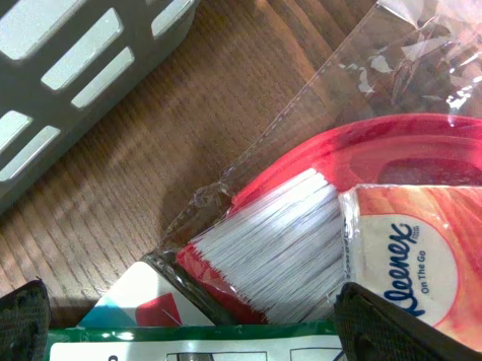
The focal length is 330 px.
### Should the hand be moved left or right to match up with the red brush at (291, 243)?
right

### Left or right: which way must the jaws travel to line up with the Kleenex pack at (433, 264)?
right

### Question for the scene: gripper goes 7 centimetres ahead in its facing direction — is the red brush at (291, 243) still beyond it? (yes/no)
no

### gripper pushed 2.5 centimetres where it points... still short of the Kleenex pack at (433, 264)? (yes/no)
no

